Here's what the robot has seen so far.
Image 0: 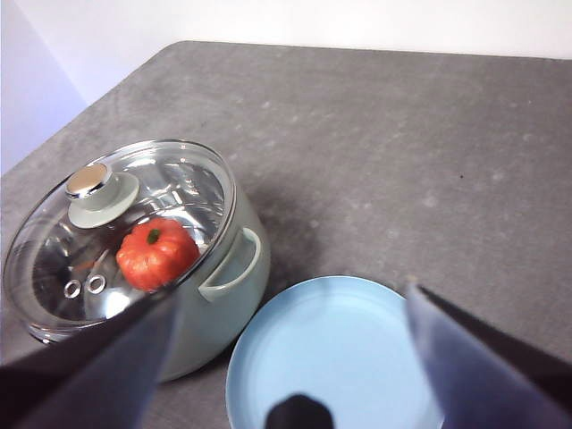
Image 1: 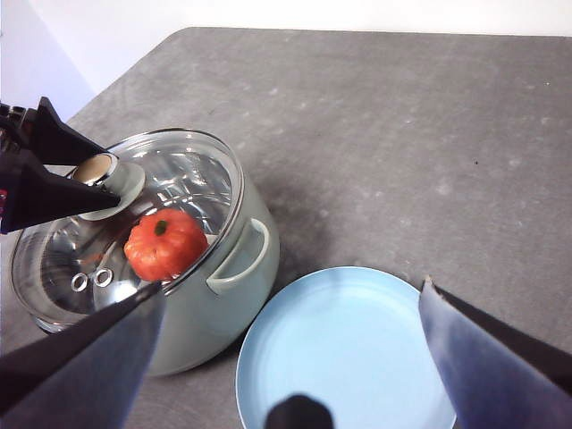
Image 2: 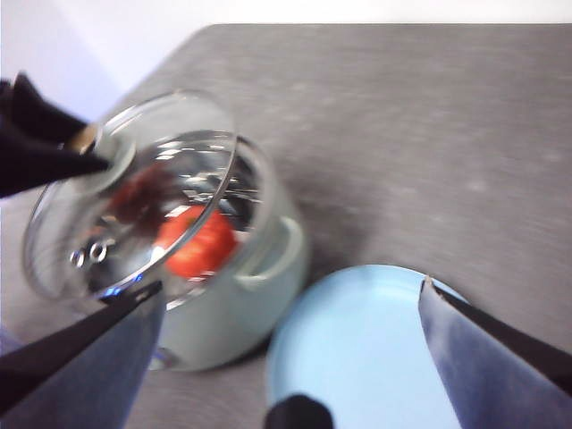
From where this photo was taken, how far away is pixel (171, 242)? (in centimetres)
About 41.3 centimeters from the camera.
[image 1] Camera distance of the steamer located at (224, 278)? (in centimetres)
Its depth is about 34.7 centimeters.
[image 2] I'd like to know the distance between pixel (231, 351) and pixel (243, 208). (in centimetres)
It's about 17.9 centimeters.
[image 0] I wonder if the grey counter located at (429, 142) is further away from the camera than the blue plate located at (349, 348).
Yes
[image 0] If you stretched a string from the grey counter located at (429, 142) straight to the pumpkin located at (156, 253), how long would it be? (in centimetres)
~39.2 centimeters
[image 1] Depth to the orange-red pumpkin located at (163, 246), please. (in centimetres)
Depth: 40.1 centimeters.
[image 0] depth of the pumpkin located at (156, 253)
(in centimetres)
40.6 centimeters.
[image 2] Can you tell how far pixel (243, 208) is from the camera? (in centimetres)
49.9 centimeters or so.
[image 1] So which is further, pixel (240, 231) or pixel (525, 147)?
Pixel (525, 147) is deeper.
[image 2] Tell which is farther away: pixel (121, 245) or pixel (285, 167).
Pixel (285, 167) is farther.
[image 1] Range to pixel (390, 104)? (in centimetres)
Somewhere near 61.1 centimeters.
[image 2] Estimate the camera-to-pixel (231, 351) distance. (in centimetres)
Roughly 38.6 centimeters.
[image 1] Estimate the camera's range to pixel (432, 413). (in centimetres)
Depth: 33.6 centimeters.
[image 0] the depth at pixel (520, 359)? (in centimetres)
Its depth is about 8.4 centimeters.
